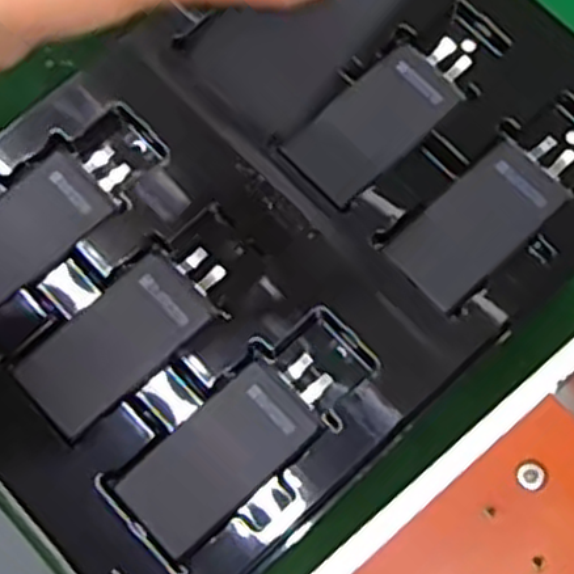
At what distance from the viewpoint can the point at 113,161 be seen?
454mm

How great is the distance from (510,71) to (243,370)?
19.4 cm

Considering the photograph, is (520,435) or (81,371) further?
(81,371)

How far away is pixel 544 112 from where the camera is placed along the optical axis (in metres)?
0.447

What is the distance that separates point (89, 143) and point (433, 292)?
17.8 cm

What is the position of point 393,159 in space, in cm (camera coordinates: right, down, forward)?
(5.0, -6.0, 44.2)

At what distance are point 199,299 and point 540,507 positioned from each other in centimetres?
19.4

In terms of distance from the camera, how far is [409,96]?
1.490ft

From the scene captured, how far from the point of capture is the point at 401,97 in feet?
1.487

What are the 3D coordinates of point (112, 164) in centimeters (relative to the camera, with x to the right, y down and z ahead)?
(-8.2, -5.8, 45.3)

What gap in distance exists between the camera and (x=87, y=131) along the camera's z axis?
45.3 centimetres

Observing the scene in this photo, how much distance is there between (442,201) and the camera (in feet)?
1.424

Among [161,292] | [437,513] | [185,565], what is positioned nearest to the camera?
[437,513]

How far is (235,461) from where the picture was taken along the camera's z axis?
0.397 metres

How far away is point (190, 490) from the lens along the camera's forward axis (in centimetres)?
39.3

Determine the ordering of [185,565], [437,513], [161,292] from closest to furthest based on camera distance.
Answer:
1. [437,513]
2. [185,565]
3. [161,292]

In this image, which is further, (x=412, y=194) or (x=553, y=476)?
(x=412, y=194)

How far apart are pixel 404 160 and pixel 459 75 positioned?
56 mm

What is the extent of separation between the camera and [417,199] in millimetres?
435

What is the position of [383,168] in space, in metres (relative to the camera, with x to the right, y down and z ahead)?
(0.045, -0.055, 0.440)

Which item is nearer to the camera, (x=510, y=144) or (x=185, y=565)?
(x=185, y=565)

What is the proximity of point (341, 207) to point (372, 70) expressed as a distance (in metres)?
0.074

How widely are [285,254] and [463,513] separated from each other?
0.303 metres
